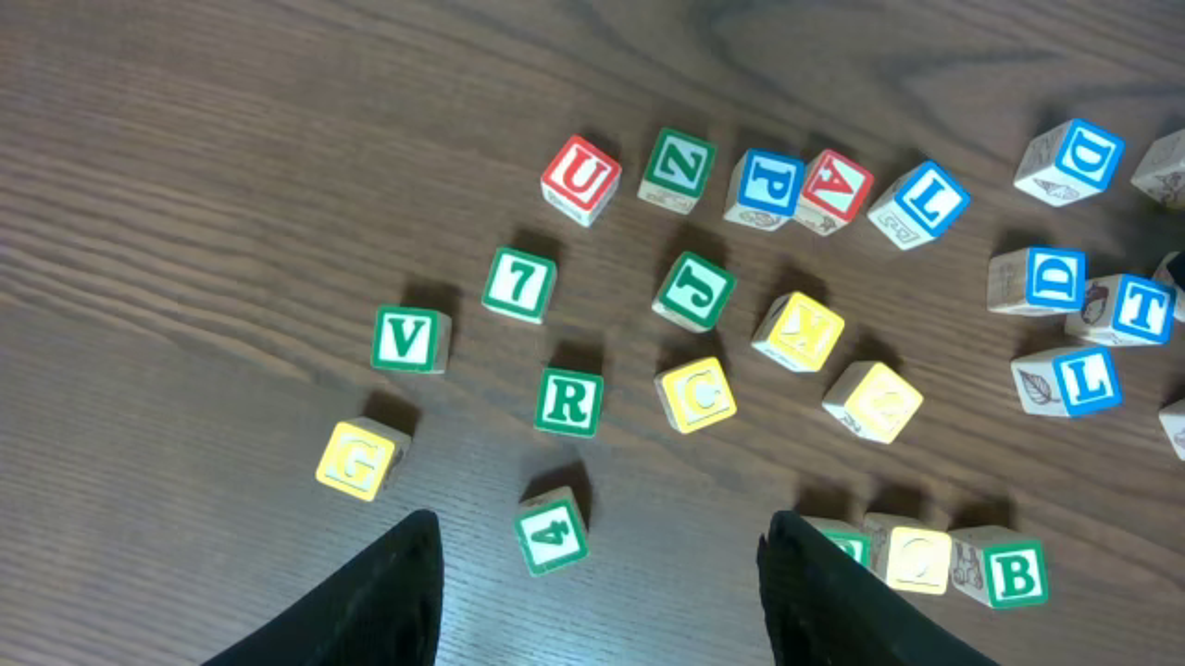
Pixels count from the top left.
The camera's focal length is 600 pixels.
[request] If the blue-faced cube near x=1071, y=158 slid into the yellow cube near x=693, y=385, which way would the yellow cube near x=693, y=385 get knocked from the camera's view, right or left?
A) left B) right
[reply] A
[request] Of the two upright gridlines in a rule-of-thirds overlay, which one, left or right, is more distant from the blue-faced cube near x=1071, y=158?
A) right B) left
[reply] B
